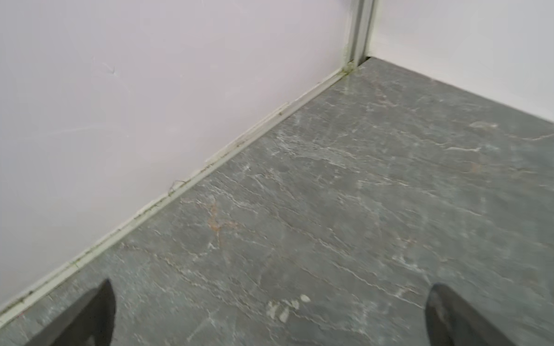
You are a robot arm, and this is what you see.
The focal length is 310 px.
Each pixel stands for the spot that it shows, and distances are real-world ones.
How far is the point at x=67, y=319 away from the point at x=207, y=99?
298mm
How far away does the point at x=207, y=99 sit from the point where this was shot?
355mm
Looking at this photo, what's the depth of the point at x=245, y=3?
339mm
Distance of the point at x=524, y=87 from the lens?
447mm
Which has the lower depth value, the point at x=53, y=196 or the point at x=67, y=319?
The point at x=67, y=319
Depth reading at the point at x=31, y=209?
266mm
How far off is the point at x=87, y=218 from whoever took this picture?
305mm
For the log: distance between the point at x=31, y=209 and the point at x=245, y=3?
283mm
